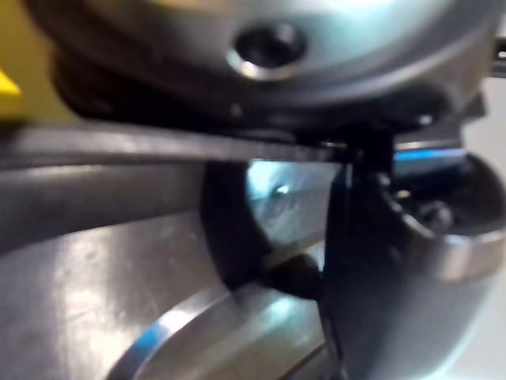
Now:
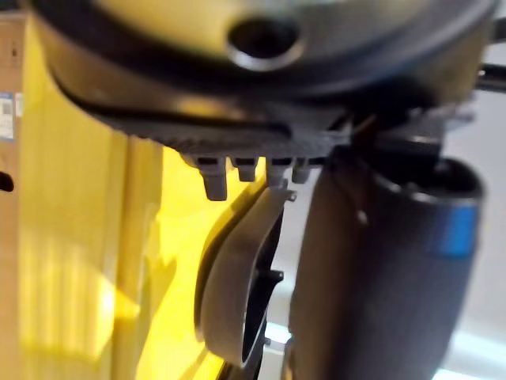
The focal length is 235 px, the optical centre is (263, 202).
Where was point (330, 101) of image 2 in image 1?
moved
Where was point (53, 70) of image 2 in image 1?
on the gripper
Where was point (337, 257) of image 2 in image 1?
on the gripper
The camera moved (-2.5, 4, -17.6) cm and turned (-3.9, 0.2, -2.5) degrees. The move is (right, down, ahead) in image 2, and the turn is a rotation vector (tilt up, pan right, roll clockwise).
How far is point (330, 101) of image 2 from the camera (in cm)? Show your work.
Match in image 1: it moved, so can't triangulate
Depth by eye ≈ 4.8 cm
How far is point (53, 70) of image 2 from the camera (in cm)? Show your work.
Match in image 1: it moves with the camera, so can't triangulate
Depth by eye ≈ 4.8 cm
